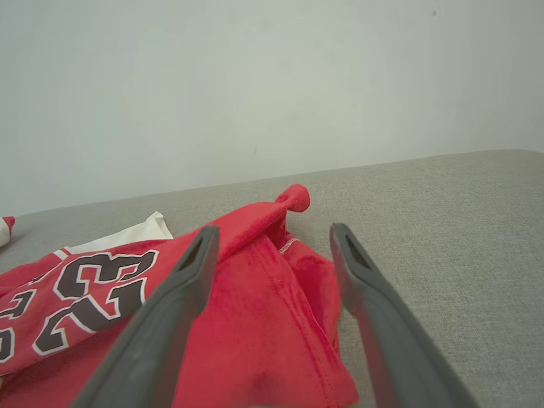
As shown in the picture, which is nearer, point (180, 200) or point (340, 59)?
point (180, 200)

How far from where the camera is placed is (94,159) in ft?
2.31

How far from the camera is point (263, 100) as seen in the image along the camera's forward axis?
0.60 m

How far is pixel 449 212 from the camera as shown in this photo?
282mm

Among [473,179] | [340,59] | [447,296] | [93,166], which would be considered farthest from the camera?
[93,166]

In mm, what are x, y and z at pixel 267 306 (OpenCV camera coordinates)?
(-3, 72, 188)

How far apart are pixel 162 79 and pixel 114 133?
0.18m

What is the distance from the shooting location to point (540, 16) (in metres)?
0.47

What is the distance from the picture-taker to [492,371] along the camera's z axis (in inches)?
5.76

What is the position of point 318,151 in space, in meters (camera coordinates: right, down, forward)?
(0.105, -0.116, 0.625)

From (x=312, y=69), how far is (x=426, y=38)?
215 millimetres

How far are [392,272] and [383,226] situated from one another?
0.07 m

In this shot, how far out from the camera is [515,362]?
0.15 meters

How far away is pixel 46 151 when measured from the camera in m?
0.71

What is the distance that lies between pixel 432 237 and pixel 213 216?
10.03 inches

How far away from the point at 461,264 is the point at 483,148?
49.3 cm

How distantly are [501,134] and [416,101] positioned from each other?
19.7 cm

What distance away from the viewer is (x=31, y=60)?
621 mm

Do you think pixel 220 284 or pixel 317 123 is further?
pixel 317 123

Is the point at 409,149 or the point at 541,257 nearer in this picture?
the point at 541,257

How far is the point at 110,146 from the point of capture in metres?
0.68

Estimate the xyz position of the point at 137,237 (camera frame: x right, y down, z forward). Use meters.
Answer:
(-0.163, 0.041, 0.342)

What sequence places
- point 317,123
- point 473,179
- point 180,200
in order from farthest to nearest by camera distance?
1. point 317,123
2. point 180,200
3. point 473,179
